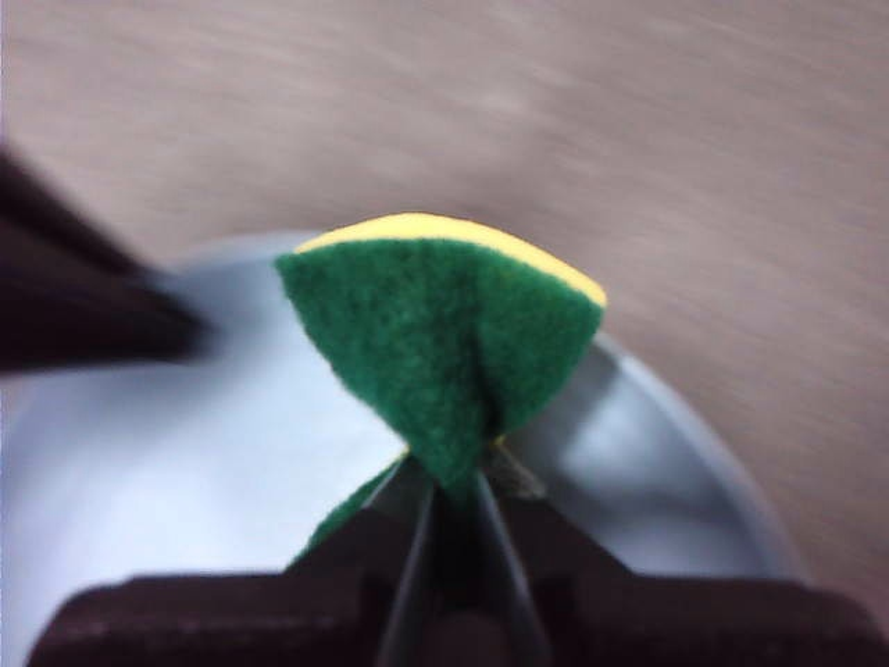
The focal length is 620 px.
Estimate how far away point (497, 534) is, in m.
0.090
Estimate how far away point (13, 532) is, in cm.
19.9
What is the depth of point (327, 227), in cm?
35.1
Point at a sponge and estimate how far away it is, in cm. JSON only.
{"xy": [446, 320], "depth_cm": 11.1}
